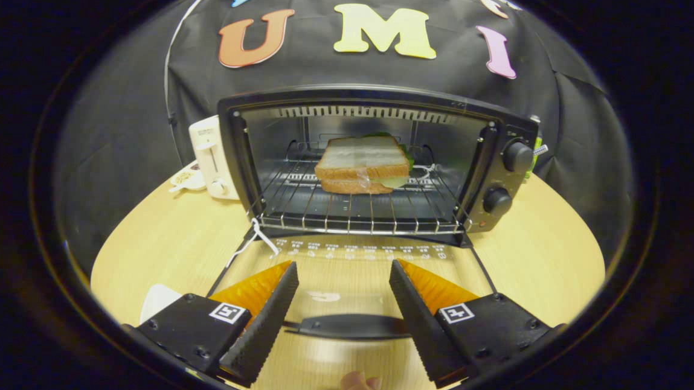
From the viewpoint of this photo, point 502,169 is 15.0 centimeters away.
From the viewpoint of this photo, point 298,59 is 47.0 centimeters away.
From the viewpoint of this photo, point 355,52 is 46.1 centimeters away.
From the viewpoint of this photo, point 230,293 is 8.7 centimeters away.
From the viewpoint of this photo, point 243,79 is 49.1 centimeters away.
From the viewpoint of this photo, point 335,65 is 48.6 centimeters away.
